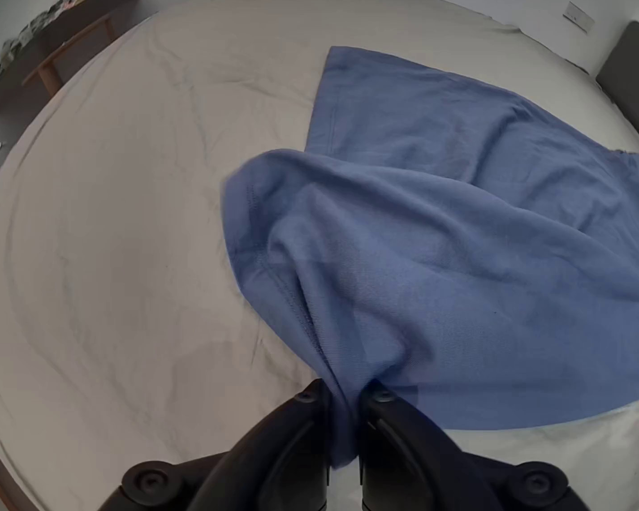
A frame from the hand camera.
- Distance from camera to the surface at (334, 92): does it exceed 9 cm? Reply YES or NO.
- YES.
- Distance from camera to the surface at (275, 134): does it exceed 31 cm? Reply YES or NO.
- NO.
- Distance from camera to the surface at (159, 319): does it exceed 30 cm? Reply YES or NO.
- NO.
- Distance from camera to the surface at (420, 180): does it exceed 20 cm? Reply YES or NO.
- NO.
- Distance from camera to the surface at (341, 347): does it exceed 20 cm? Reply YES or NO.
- NO.
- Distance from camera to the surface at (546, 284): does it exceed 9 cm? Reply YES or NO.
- YES.
